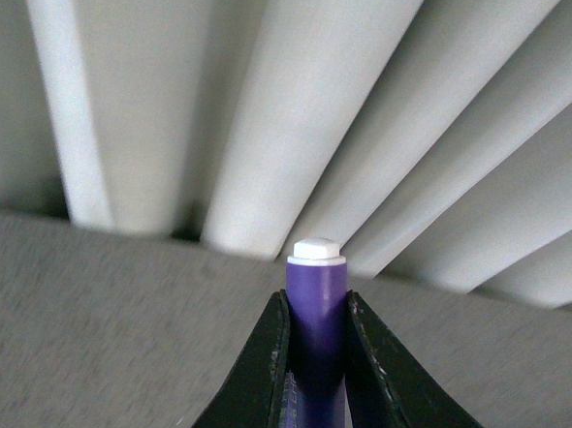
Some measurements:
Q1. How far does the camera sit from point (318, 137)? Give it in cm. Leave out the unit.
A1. 25.2

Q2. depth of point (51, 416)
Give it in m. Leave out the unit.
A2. 0.251

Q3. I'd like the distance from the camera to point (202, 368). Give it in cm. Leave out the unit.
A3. 30.2

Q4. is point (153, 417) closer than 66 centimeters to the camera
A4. yes

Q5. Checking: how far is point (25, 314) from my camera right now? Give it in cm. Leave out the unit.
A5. 28.4

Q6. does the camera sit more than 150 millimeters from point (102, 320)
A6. yes

